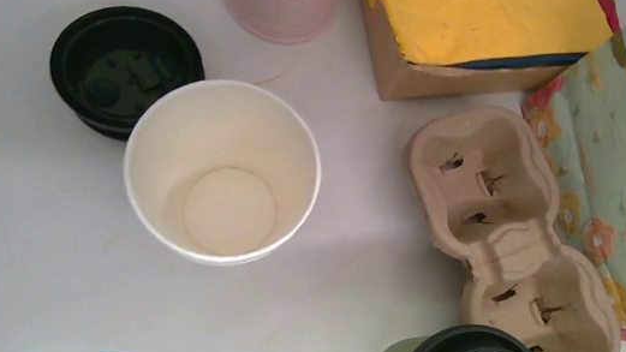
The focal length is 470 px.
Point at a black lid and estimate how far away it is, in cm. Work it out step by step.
Position in the image: (119, 58)
Edges: (69, 104), (173, 22)
Apparent size = sqrt((173 - 69)^2 + (104 - 22)^2) = 132 px
Real size ≈ 8.8 cm
Depth = focal length * real size / apparent size = 470 * 8.8 / 132 = 31.3 cm
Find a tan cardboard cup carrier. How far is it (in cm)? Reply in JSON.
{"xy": [484, 182], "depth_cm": 38.4}
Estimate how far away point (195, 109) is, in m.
0.237
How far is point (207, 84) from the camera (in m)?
0.224
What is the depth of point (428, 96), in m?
0.396
